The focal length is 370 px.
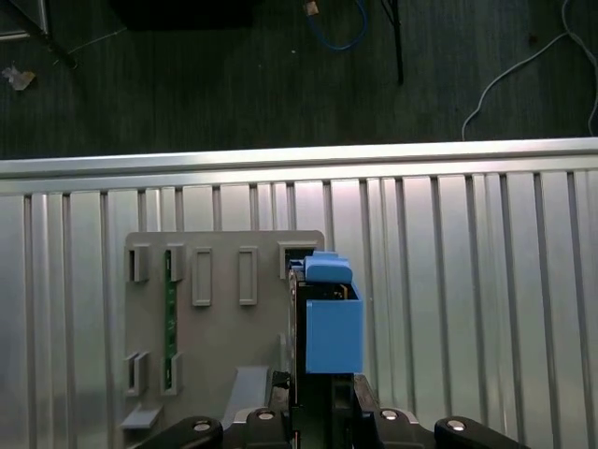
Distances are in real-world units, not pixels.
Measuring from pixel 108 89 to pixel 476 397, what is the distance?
4.329ft

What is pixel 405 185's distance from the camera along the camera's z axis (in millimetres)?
406

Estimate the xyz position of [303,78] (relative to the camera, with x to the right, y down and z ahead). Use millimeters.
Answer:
(13, -508, 1240)

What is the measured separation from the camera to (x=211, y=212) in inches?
15.49

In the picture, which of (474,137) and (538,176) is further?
(474,137)

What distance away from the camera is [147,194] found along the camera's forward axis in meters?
0.39

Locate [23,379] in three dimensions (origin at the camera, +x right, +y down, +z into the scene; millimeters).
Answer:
(-285, 155, 377)

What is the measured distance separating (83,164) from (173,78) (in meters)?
0.95

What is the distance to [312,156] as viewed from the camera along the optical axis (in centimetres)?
40.2

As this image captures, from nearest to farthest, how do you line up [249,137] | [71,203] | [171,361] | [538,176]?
[171,361], [71,203], [538,176], [249,137]

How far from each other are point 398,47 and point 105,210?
3.789 ft

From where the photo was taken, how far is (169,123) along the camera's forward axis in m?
1.21

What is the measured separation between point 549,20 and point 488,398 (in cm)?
152.1

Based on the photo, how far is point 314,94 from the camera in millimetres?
1241

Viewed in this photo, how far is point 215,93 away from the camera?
1.22 m

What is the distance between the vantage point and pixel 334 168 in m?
0.40

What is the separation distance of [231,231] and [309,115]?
939 mm

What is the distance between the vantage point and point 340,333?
0.409ft

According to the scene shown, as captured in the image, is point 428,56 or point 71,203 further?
point 428,56

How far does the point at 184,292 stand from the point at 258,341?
0.302 ft

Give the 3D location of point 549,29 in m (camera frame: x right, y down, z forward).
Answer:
(0.921, -0.733, 1.344)

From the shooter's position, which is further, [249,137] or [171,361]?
[249,137]

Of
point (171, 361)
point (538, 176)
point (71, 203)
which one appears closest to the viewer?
point (171, 361)
